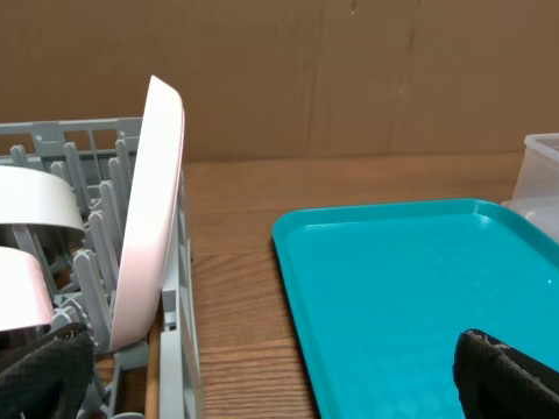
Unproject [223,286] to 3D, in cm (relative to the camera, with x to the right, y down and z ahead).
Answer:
(-5.4, 7.3, 35.8)

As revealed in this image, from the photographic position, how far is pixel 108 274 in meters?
0.304

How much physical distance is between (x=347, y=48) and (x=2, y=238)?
1.590 ft

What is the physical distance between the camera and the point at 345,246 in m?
0.417

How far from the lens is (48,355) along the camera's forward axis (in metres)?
0.076

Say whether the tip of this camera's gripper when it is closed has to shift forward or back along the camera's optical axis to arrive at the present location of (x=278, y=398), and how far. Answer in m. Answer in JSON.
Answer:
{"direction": "forward", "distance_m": 0.167}

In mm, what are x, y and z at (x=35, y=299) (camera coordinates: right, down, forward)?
(-143, 53, 219)

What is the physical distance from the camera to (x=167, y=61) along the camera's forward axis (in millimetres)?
527

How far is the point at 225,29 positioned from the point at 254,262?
33.0cm

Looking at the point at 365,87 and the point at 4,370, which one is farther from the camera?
the point at 365,87

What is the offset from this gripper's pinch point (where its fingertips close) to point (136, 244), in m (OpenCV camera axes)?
(-0.066, -0.017, 0.085)

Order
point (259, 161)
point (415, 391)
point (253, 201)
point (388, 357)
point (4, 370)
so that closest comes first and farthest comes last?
point (4, 370) → point (415, 391) → point (388, 357) → point (253, 201) → point (259, 161)

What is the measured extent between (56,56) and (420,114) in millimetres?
552

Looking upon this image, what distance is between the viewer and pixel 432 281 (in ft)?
1.214

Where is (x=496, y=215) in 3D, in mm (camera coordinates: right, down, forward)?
(271, 8, 472)

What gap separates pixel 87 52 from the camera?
507mm

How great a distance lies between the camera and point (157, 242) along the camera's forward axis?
0.186 metres

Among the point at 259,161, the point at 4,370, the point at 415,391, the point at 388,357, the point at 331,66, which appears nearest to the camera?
the point at 4,370

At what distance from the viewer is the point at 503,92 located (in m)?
0.632

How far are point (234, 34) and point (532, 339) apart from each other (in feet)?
1.606

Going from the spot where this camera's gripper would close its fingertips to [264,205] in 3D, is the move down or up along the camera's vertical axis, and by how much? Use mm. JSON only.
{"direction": "up", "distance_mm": 39}

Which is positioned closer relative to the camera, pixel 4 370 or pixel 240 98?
pixel 4 370

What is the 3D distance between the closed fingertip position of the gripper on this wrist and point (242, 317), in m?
0.241

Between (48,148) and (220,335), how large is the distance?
1.051 feet

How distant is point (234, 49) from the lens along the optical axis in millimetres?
531

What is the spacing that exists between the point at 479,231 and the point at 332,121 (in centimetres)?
27.6

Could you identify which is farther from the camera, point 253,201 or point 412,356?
point 253,201
